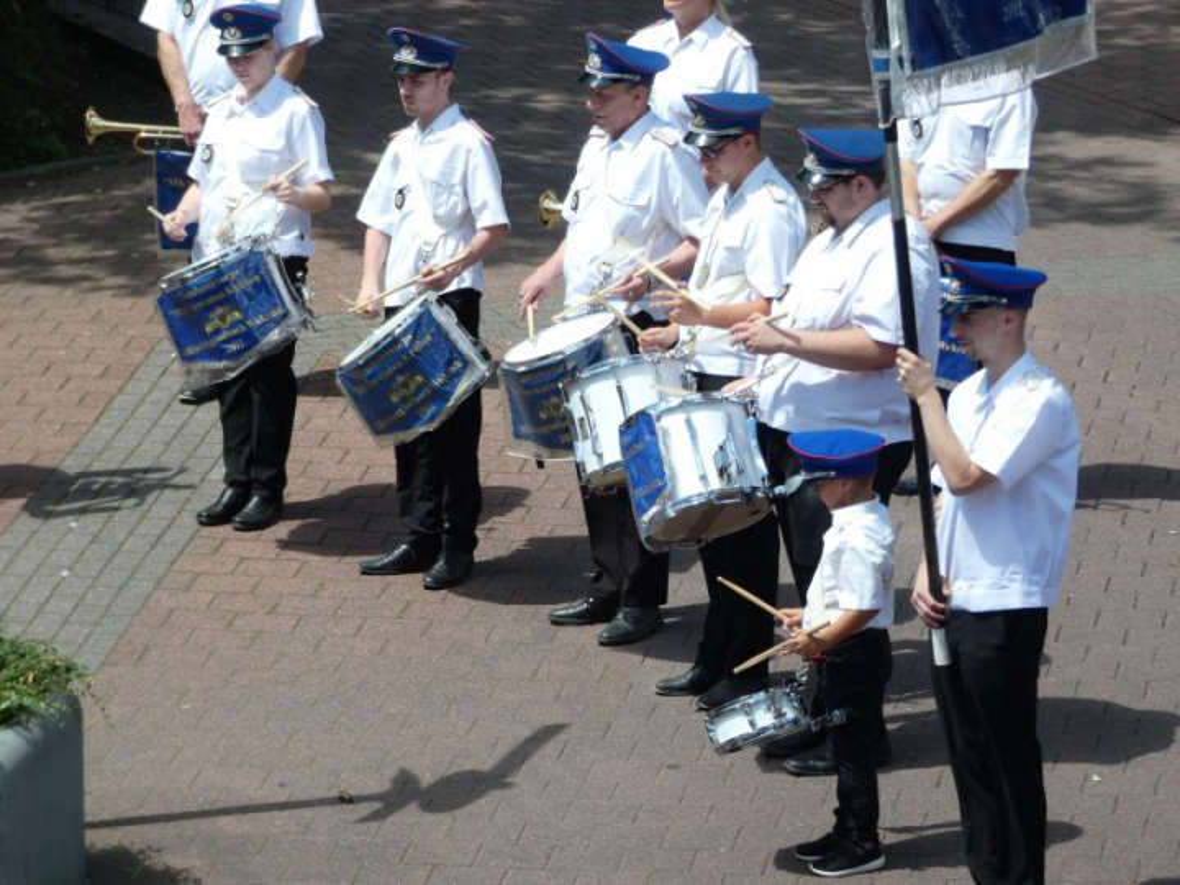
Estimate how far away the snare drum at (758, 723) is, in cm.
1088.5
